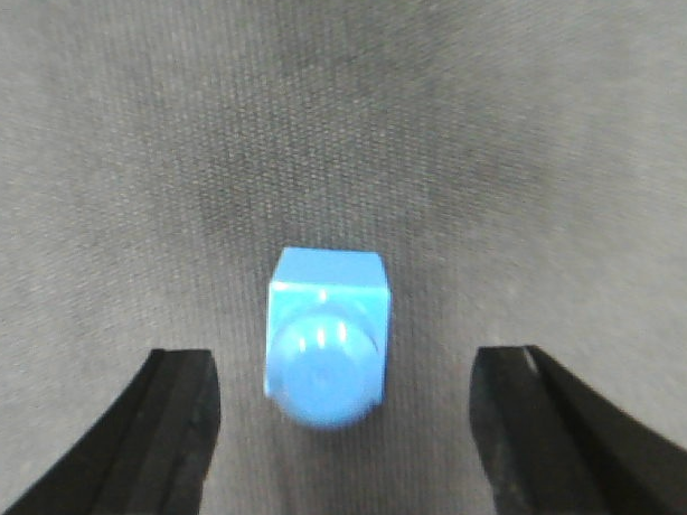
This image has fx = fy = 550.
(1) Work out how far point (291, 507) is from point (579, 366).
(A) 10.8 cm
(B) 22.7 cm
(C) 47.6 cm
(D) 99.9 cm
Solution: (A)
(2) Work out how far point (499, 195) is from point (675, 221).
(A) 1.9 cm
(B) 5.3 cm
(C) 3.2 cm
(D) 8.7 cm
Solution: (B)
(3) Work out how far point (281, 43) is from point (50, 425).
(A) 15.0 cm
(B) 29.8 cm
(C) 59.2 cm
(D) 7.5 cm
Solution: (A)
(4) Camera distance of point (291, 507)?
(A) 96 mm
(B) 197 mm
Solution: (B)
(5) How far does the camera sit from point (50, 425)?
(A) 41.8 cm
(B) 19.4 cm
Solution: (B)
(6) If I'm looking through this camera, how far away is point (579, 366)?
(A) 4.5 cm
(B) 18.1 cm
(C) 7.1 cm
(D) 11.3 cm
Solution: (B)
